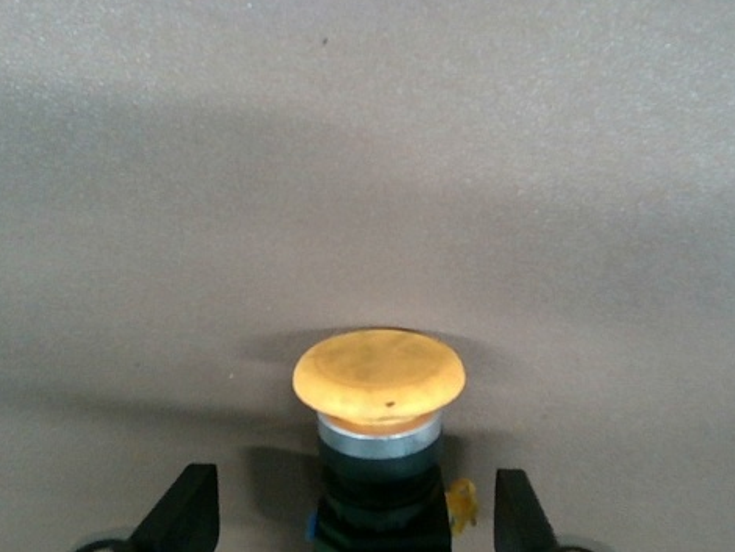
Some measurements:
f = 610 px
**How far is point <443, 508> away from point <224, 110> in millimeters? Roughly is fine. Return JSON.**
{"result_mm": 107}

**Say how far point <691, 72> is from the button near <377, 443>. [millimeters] Roughly is fine. Return JSON.**
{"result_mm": 112}

**Estimate depth: the button near <377, 443>. [millimeters] Roughly is fine. Return JSON.**
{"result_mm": 129}

**Taking depth into account, what's the distance between point <685, 38> and point <68, 169> in millimeters? Roughly is fine. Return JSON.**
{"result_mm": 148}

**What is the depth value of point <691, 72> in millimeters? Roughly is fine. Return JSON.**
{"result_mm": 139}

**please estimate depth for point <685, 38>
[millimeters] Roughly is fine. Return JSON.**
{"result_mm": 137}

